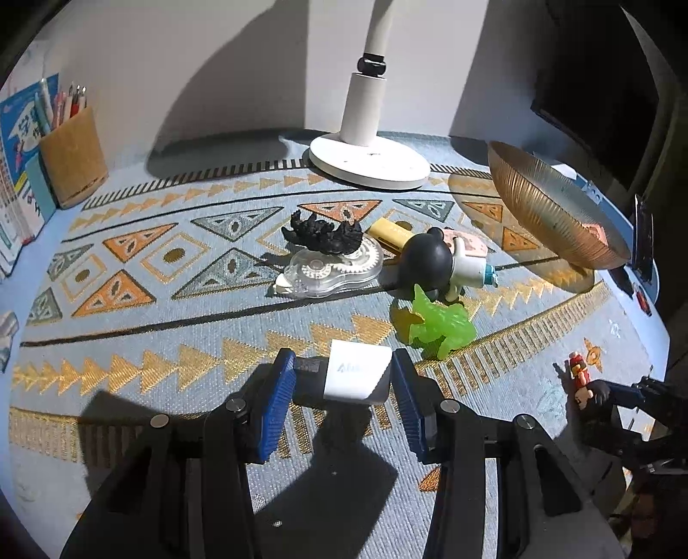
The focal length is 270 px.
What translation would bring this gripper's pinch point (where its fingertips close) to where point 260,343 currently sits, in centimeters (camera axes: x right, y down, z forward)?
(-4.5, -0.3, 1.1)

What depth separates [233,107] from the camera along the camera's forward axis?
28.4 centimetres

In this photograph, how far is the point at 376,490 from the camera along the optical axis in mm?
98

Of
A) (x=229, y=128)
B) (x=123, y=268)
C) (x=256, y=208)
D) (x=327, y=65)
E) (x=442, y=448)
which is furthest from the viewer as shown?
(x=229, y=128)

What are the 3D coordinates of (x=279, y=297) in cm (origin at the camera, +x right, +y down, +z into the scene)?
(-3.9, 0.6, 16.4)

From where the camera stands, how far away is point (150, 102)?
0.22m

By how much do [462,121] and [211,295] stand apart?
502mm

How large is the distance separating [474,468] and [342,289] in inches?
5.45

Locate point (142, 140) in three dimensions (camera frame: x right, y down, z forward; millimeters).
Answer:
(-291, -216, 260)

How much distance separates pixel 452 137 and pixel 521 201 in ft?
0.87

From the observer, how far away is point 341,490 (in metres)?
0.10

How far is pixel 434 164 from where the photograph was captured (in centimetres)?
35.5

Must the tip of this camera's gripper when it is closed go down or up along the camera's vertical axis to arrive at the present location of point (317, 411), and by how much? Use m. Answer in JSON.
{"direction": "down", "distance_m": 0.027}

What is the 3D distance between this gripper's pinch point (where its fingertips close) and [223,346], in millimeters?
66

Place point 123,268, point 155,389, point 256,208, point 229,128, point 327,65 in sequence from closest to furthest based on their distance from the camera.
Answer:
1. point 155,389
2. point 123,268
3. point 256,208
4. point 327,65
5. point 229,128

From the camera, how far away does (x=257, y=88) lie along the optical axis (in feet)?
0.90

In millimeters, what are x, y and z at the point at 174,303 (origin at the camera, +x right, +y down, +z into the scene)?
(-109, 11, 148)

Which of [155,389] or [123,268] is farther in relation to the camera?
[123,268]

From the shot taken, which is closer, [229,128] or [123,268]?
[123,268]

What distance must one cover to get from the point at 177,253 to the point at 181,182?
0.412ft

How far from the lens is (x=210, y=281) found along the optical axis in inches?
6.45

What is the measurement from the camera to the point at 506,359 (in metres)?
0.15

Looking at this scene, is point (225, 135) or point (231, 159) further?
point (225, 135)

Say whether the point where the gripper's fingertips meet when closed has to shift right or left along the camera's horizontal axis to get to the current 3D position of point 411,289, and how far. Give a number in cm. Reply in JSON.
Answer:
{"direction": "right", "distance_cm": 4.7}

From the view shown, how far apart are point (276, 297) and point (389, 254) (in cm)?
9.4

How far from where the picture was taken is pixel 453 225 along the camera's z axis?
0.25 meters

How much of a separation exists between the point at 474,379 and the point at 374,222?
14.0 cm
